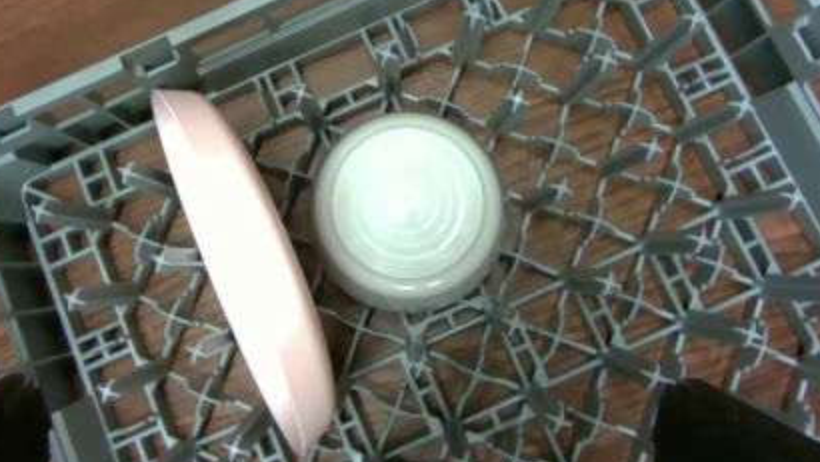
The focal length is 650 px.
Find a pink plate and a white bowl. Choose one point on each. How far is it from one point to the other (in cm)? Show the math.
Pink plate: pixel (247, 267), depth ≈ 23.7 cm
White bowl: pixel (409, 213), depth ≈ 33.5 cm
Difference in the image plane ≈ 6.9 cm
Depth difference = 33.5 - 23.7 = 9.8 cm
Straight-line distance = √(difference in the image plane² + depth difference²) = √(6.9² + 9.8²) = 12.0 cm
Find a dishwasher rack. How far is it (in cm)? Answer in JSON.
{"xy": [675, 315], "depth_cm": 39.6}
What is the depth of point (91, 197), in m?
0.436
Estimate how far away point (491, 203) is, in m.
0.335
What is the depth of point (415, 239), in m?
0.333
